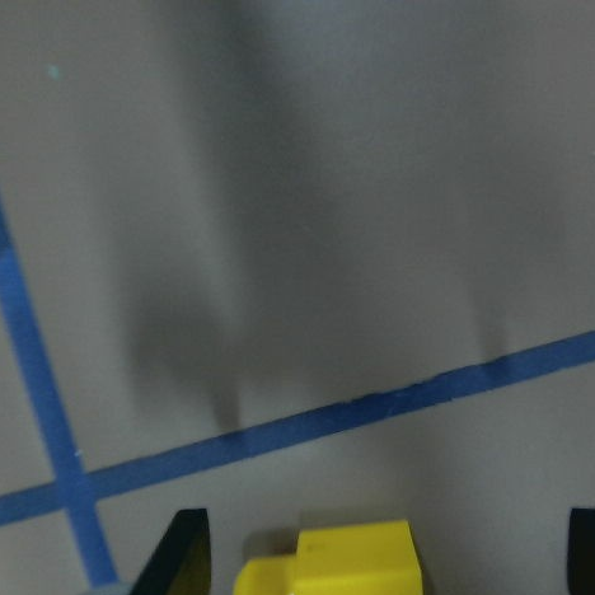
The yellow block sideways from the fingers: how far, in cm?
Left: 1.1 cm
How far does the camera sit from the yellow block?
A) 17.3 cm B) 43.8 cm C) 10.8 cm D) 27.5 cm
A
